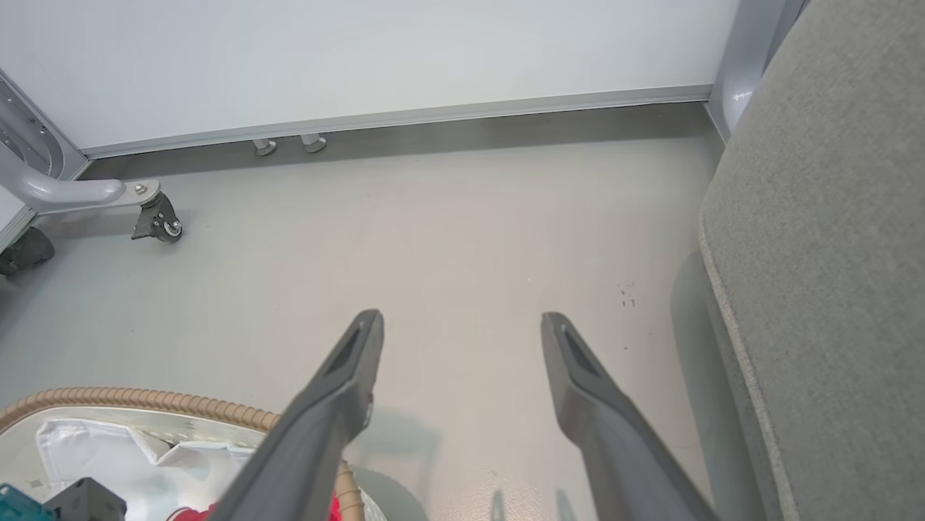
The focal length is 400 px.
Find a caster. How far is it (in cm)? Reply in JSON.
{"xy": [158, 225], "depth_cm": 53.4}
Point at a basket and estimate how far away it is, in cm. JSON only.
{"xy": [176, 417], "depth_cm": 25.2}
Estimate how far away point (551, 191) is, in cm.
49.9
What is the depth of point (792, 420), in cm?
18.1
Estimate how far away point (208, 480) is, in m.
0.287
